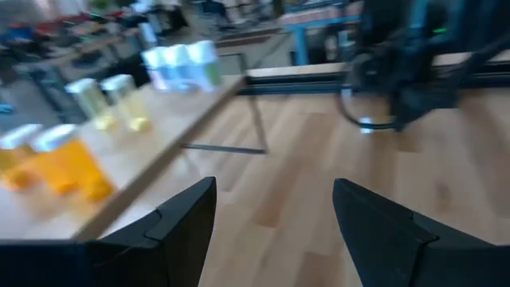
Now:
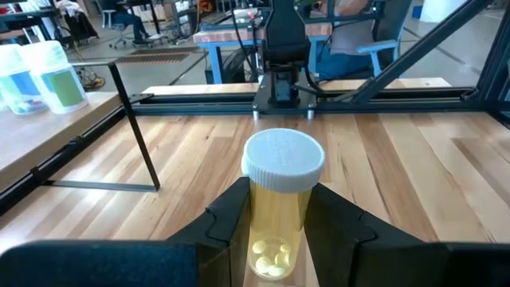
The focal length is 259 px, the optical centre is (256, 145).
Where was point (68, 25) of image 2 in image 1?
[169, 19]
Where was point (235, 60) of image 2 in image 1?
[317, 40]
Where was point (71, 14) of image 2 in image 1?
[171, 9]
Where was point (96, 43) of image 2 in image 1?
[189, 32]
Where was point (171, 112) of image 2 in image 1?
[270, 92]
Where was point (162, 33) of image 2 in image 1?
[247, 17]
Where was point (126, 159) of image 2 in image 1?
[236, 130]
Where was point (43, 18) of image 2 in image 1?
[149, 15]
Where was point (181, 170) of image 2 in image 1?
[282, 139]
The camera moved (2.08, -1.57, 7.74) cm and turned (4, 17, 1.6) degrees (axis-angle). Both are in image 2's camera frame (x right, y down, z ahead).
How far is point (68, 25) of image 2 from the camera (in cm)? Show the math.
Same point in image 1: (169, 19)
Lens distortion: small
Corrected for the turn = (169, 19) rotated by (-4, -17, -1.6) degrees = (72, 26)
Parallax in x = 72 - 68 = 4 px, too small to triangulate
Depth ≈ 411.7 cm
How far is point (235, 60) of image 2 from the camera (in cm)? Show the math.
Same point in image 1: (317, 40)
Lens distortion: small
Corrected for the turn = (317, 40) rotated by (-4, -17, -1.6) degrees = (236, 62)
Parallax in y = 62 - 60 = 2 px, too small to triangulate
Depth ≈ 198.8 cm
